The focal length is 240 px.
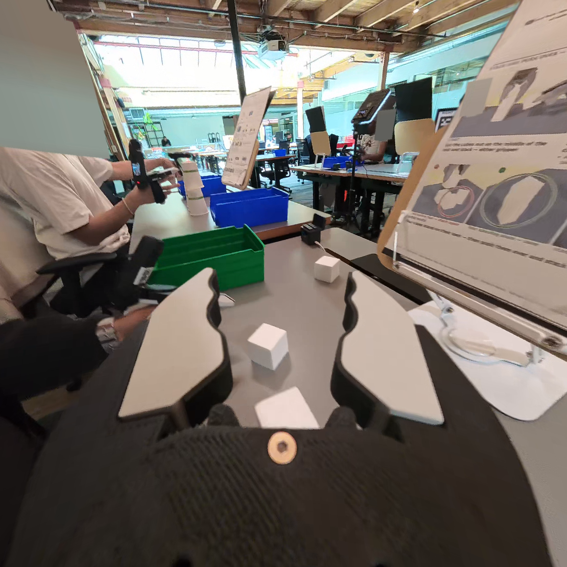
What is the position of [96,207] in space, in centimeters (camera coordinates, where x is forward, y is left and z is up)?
(99.4, 78.3, 31.8)

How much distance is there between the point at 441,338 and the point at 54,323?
62.9 centimetres

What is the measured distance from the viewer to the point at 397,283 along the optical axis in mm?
595

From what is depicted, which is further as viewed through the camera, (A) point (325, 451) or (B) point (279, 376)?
(B) point (279, 376)

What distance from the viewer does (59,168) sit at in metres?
0.846

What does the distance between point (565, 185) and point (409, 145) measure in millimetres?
1958

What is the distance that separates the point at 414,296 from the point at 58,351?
655 millimetres

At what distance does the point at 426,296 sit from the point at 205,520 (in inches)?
23.75

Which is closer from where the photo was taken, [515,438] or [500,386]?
[515,438]

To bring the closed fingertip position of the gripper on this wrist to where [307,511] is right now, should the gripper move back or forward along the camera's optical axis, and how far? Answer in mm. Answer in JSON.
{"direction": "back", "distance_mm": 104}

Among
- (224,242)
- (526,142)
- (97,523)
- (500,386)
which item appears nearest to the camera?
(97,523)

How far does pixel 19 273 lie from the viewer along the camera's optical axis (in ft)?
2.839

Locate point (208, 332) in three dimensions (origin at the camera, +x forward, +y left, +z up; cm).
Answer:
(8.4, 2.7, -1.8)

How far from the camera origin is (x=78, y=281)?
92.1 cm

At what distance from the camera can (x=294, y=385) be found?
0.370m

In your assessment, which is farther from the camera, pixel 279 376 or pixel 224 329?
pixel 224 329

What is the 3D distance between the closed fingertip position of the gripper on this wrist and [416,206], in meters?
0.334

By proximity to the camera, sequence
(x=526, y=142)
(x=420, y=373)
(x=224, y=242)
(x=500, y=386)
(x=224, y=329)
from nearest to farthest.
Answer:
(x=420, y=373) → (x=526, y=142) → (x=500, y=386) → (x=224, y=329) → (x=224, y=242)

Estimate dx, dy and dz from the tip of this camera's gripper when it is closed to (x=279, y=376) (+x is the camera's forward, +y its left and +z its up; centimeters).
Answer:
(23.8, 0.6, -15.7)

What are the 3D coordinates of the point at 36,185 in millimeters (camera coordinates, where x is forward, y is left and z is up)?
(806, 837, 334)

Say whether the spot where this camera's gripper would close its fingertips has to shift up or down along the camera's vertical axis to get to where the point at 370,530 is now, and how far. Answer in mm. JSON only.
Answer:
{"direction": "down", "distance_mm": 49}

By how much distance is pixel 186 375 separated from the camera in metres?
0.069

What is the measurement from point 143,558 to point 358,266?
0.694 metres

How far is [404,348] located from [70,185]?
3.962 feet

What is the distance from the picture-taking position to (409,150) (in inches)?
72.37

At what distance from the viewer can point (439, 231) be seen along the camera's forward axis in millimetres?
342

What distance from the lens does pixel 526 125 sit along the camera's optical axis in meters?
0.278
